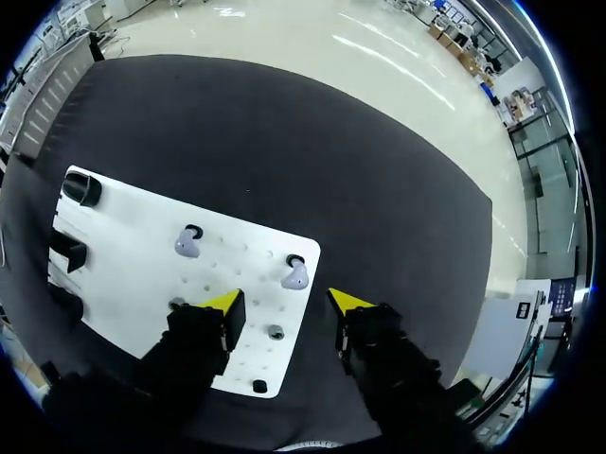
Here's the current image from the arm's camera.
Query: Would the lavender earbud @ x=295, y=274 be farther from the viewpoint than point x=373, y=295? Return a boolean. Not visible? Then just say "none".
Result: False.
